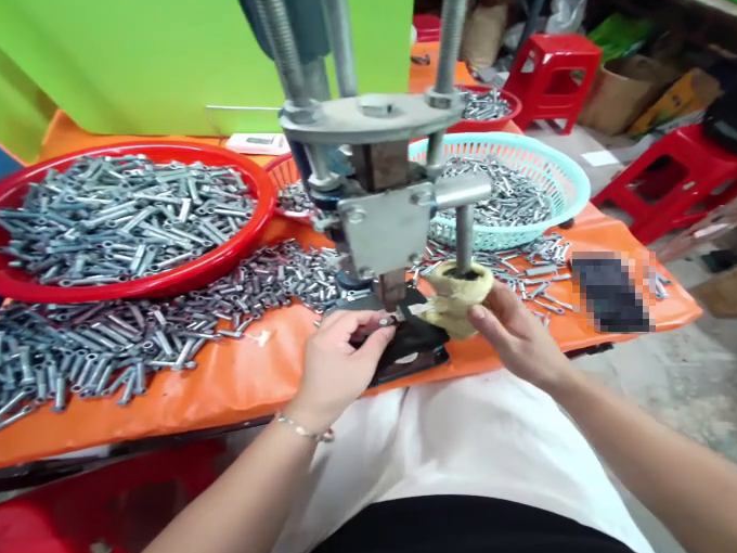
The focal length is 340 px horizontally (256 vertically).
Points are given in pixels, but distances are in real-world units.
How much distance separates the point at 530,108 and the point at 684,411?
1.928m

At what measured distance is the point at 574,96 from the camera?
1563 millimetres

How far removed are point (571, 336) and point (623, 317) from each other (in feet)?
0.292

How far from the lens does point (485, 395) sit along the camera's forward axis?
38.2cm

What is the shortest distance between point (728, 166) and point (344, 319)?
4.731 feet

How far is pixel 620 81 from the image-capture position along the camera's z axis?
1.585m

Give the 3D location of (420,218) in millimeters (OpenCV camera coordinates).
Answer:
(32, -45, 199)

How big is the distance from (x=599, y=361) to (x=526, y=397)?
0.859 metres

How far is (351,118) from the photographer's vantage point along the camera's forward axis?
13.9cm

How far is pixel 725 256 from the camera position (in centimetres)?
123.8

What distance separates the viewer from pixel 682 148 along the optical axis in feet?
3.476

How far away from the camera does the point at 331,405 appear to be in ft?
0.926

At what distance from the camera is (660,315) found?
41.2 cm

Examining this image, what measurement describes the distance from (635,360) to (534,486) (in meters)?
0.993

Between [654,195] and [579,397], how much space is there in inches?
70.04

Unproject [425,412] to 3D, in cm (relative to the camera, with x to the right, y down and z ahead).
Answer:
(7.2, 22.8, 40.5)

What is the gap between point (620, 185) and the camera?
1.269 metres

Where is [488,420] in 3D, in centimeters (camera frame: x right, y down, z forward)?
(14.0, 22.3, 36.7)
